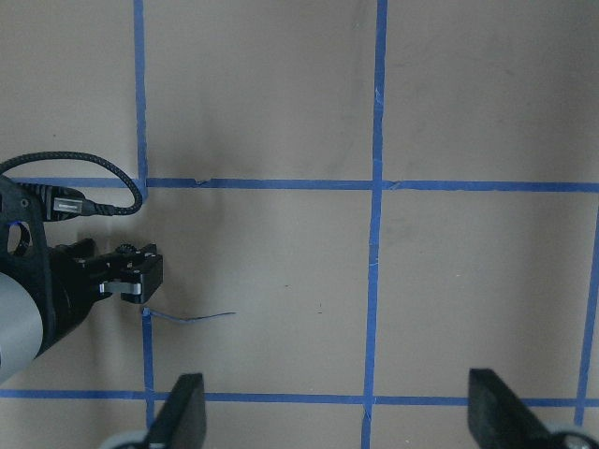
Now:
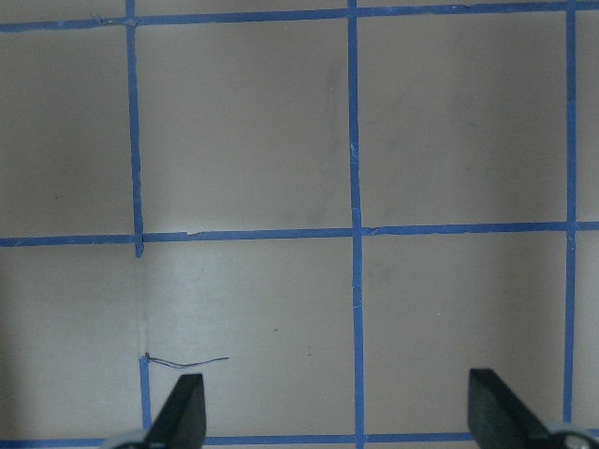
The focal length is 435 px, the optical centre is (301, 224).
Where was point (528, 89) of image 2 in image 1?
[571, 36]
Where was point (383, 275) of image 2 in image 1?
[402, 232]
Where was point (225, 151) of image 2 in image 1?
[238, 91]
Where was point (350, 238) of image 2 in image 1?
[369, 192]
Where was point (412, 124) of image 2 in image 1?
[443, 70]
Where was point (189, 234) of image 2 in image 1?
[197, 181]
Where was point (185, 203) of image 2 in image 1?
[193, 147]
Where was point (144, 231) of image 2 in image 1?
[149, 175]
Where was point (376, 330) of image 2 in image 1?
[392, 290]
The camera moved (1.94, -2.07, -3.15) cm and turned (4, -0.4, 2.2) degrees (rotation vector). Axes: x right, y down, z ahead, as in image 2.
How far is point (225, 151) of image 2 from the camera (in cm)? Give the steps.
In image 1: (238, 91)
Lens distortion: small
With the camera's turn undone = (238, 91) rotated by (-4, 0.4, -2.2) degrees = (238, 126)
Shift in y = 126 − 151 = -25 px
Pixels from centre = 126 − 224 = -98 px
Depth = (focal length × move down − pixels from centre × move ahead) / shift = (435 × (-2.07) − (-98) × (-3.15)) / (-25) = (-900.45 − 308.7) / (-25) = -1209.15 / (-25) = 48.4 cm
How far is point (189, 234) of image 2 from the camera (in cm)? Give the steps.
In image 1: (197, 181)
Lens distortion: small
With the camera's turn undone = (197, 181) rotated by (-4, 0.4, -2.2) degrees = (200, 215)
Shift in y = 215 − 234 = -19 px
Pixels from centre = 215 − 224 = -9 px
Depth = (focal length × move down − pixels from centre × move ahead) / shift = (435 × (-2.07) − (-9) × (-3.15)) / (-19) = (-900.45 − 28.35) / (-19) = -928.8 / (-19) = 48.9 cm
